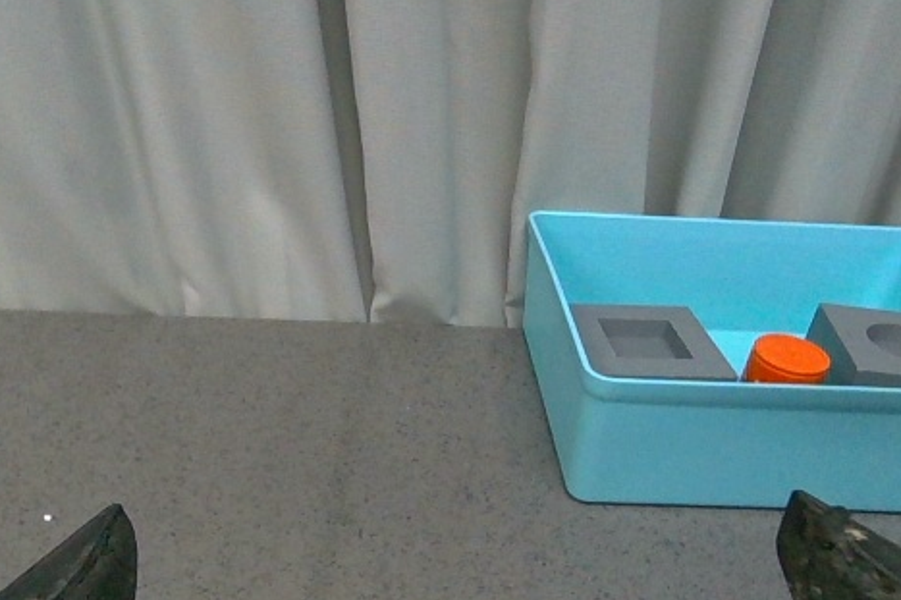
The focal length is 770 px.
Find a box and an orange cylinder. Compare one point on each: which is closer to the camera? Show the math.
Box: at (678, 442), depth ≈ 45.3 cm
Orange cylinder: at (782, 359), depth ≈ 49.8 cm
Depths: 45.3 < 49.8
Closer to the camera: box
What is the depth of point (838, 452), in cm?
45.6
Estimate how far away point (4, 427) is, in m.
0.54
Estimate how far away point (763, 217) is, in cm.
64.6
